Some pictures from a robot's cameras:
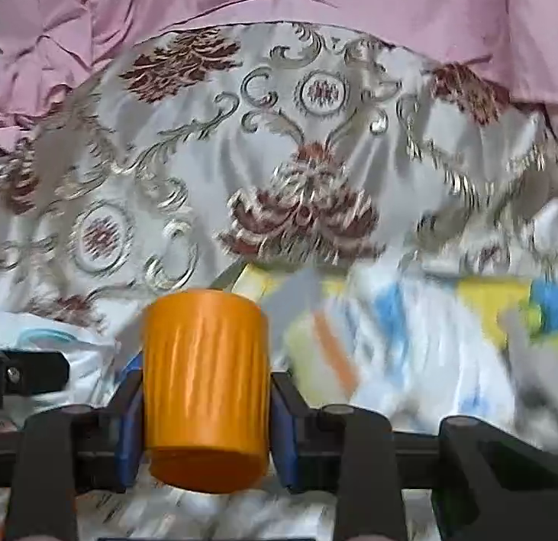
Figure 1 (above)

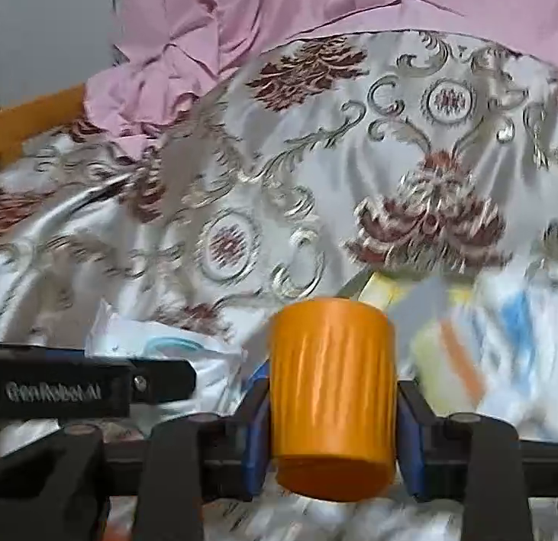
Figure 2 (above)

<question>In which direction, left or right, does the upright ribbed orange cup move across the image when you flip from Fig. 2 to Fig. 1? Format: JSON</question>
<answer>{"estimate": "left"}</answer>
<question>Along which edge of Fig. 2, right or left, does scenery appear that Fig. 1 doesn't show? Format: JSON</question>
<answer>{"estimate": "left"}</answer>
